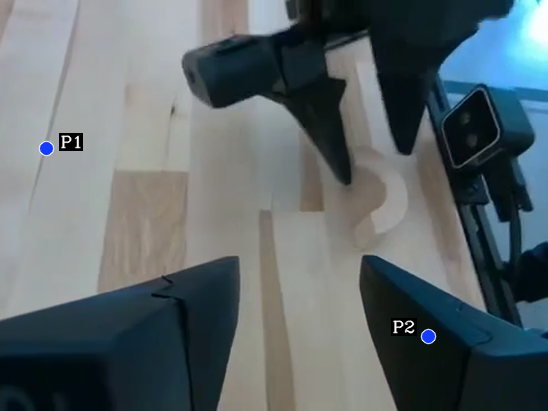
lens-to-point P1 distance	226 mm.
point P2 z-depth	69 mm.
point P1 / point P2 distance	240 mm.
